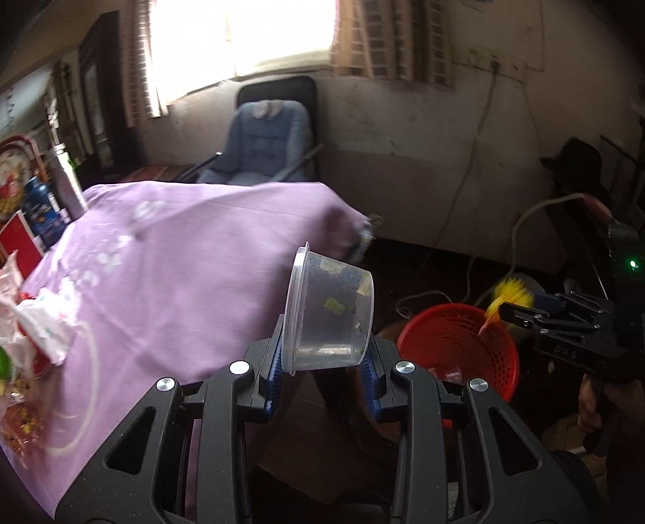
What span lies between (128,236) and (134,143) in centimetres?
165.3

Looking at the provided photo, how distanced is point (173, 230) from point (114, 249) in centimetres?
12.0

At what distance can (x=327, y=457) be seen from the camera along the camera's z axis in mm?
638

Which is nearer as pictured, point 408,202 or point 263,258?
point 263,258

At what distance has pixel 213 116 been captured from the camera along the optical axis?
41.01 inches

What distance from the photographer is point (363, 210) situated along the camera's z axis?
1.144 meters

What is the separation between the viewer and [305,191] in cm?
28.2

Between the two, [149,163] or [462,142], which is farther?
[149,163]

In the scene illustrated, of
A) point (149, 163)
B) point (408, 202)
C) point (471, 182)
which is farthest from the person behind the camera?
point (149, 163)

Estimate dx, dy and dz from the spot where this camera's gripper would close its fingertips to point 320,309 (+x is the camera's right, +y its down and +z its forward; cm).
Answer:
(-0.1, -1.6, -4.1)

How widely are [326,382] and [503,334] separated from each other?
44.9 cm

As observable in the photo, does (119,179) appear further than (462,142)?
Yes

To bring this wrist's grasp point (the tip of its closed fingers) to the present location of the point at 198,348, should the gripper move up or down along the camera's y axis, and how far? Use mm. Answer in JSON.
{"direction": "down", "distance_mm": 26}

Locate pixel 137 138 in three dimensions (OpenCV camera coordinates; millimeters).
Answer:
(-1329, -861, 1254)

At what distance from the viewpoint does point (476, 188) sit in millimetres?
842

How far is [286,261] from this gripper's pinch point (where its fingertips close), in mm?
81

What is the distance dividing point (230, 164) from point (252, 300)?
1.027 m

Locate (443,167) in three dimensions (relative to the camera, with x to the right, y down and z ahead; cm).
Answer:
(47.5, -36.0, 85.3)

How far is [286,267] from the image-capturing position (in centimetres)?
19.6

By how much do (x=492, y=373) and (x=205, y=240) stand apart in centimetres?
48.3

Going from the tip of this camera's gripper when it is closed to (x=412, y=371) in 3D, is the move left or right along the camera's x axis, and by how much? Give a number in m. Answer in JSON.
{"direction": "right", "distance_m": 0.030}

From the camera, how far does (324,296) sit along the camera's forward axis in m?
0.091

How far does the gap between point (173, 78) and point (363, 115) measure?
1051mm

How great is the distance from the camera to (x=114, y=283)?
0.687 feet

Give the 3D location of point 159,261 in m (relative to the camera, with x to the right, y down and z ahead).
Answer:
(-0.174, 0.004, 0.224)

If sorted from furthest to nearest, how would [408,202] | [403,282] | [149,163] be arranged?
[149,163] → [403,282] → [408,202]

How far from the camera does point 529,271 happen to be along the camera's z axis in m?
0.960
